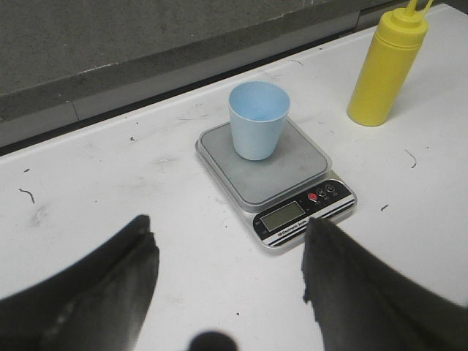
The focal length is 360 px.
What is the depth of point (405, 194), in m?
0.493
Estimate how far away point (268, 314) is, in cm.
38.1
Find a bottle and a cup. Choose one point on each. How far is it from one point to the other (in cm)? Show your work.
Bottle: pixel (402, 28), depth ~ 45.9 cm
Cup: pixel (259, 104), depth ~ 46.1 cm
Gap across the image ~ 20.5 cm
Depth gap = 46.1 - 45.9 = 0.2 cm
Total distance = sqrt(gap across the image**2 + depth gap**2) = sqrt(20.5**2 + 0.2**2) = 20.5 cm
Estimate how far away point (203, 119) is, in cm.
57.6
